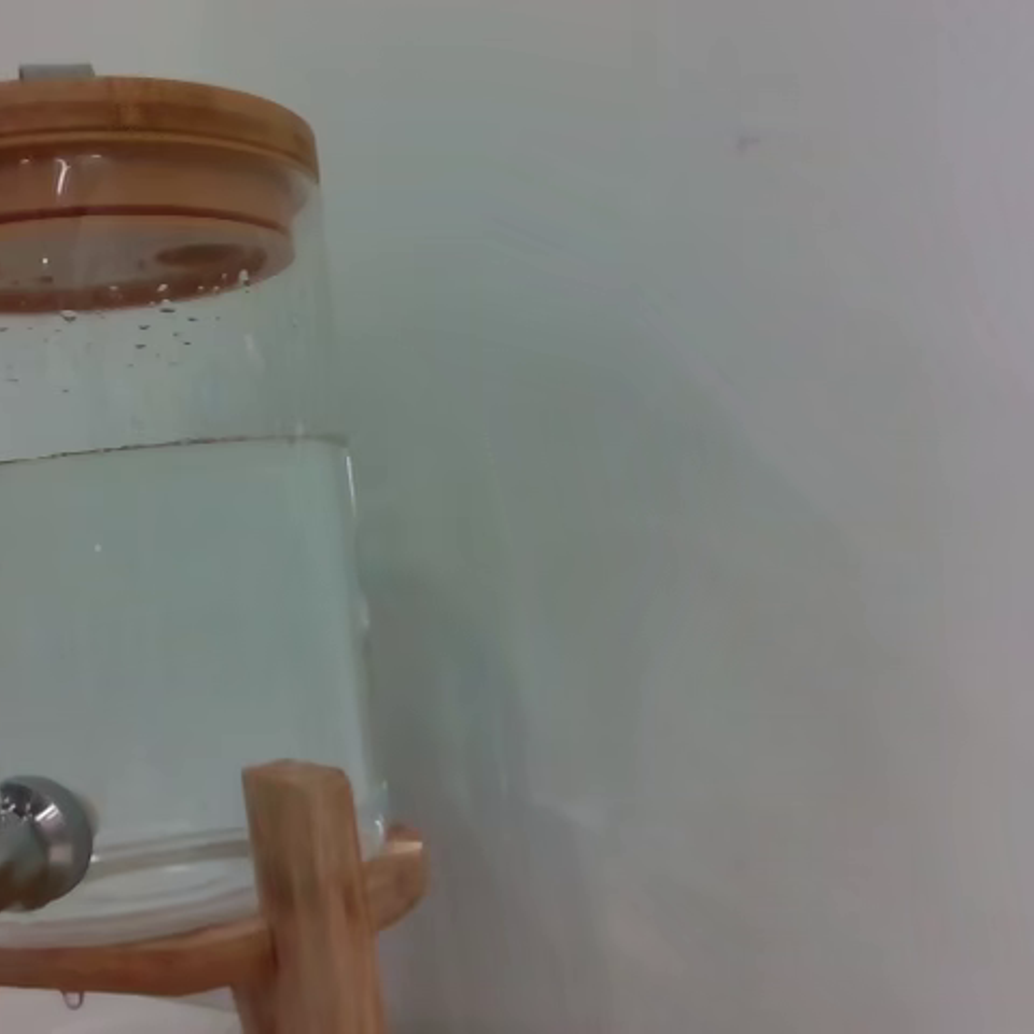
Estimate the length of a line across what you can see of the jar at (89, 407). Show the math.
Real size ≈ 22.2 cm
Edges: (44, 80), (162, 934)
Size in the image = √((162 - 44)² + (934 - 80)²) = 862 px
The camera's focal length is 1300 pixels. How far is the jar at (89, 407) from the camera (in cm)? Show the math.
Distance = focal length × real size / size in the image = 1300 × 22.2 / 862 = 33.5 cm
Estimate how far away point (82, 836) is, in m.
0.341
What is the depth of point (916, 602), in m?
0.396
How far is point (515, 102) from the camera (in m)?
0.460
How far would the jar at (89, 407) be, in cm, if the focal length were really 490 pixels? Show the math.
Distance = focal length × real size / size in the image = 490 × 22.2 / 862 = 12.6 cm
